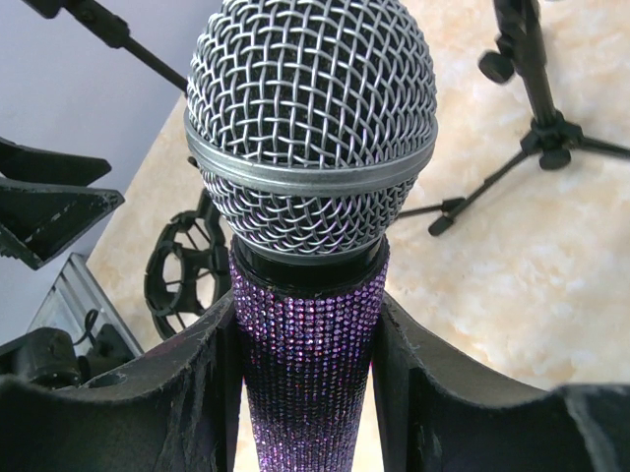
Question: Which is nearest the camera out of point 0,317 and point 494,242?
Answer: Point 494,242.

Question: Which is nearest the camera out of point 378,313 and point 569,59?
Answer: Point 378,313.

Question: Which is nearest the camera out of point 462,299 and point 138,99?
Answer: Point 462,299.

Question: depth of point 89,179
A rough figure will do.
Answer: 42 cm, roughly.

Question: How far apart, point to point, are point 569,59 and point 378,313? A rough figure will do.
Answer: 37 cm or so.

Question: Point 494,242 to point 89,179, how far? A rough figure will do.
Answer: I get 39 cm.

